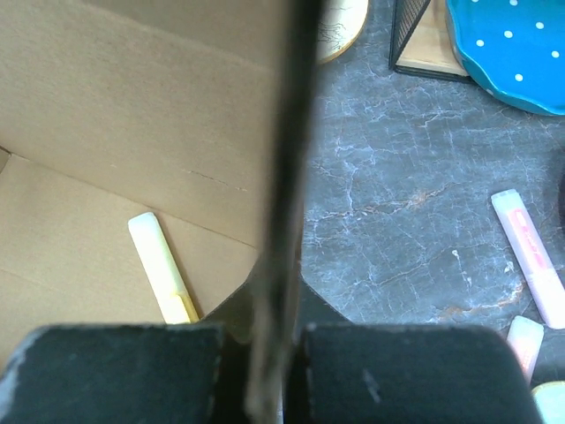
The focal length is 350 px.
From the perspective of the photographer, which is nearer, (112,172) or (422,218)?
(112,172)

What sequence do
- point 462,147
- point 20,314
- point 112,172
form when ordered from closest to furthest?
point 112,172, point 20,314, point 462,147

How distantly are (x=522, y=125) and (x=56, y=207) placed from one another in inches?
17.02

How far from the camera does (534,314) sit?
0.940 feet

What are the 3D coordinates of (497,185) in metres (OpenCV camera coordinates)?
(0.198, -0.025, 0.312)

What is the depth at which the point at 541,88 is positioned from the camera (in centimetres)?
30.4

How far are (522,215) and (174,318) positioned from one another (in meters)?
0.299

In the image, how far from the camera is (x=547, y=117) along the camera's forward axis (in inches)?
12.93

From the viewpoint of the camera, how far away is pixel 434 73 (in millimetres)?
330

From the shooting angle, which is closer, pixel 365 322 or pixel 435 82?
pixel 365 322

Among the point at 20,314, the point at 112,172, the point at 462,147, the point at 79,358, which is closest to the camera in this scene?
the point at 79,358

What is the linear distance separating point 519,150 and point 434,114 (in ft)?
0.280

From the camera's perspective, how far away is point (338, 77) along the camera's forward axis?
0.332 meters

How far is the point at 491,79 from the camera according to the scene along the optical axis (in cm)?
29.9

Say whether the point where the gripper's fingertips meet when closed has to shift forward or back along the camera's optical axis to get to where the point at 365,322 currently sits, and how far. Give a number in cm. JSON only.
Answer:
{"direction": "forward", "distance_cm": 13.4}

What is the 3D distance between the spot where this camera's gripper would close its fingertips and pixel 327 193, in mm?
167

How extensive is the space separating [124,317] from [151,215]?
85 millimetres

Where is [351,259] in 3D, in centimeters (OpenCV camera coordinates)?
(6.0, 3.9, 29.4)

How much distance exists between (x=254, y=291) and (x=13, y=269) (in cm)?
27.9

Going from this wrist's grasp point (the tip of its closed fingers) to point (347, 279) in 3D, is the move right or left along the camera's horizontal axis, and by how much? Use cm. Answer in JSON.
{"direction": "right", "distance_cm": 5.8}

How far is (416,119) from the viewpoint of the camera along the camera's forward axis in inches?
12.77

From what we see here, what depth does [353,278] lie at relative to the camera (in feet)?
0.954

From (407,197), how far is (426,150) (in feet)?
0.164

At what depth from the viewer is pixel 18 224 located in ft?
0.954

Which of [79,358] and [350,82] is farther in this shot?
[350,82]

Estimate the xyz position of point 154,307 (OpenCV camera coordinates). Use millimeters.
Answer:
(-102, 77, 279)

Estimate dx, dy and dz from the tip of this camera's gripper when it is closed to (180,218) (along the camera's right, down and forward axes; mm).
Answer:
(-83, -16, 143)
